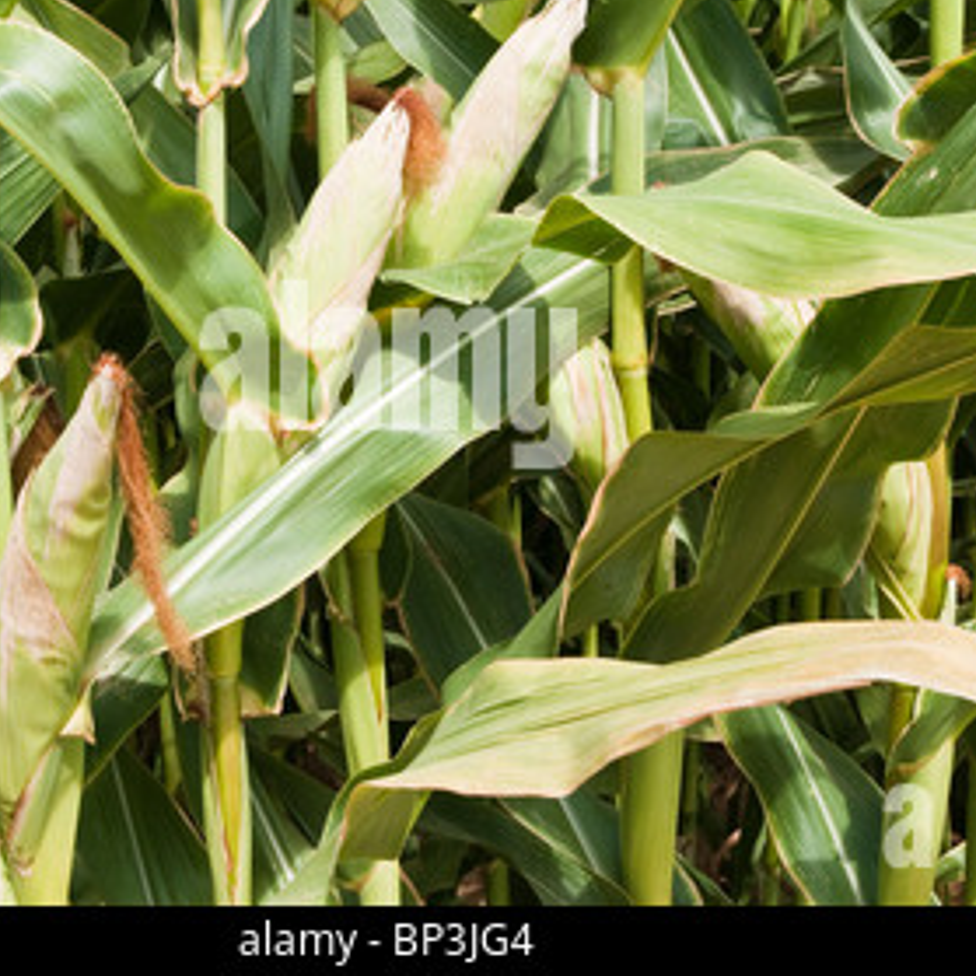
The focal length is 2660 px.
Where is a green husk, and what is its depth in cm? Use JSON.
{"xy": [50, 638], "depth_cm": 128.0}
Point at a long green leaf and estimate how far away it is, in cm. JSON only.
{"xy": [358, 460], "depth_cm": 138.0}
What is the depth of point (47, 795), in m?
1.328
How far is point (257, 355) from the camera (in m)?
1.353
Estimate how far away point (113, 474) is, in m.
1.291
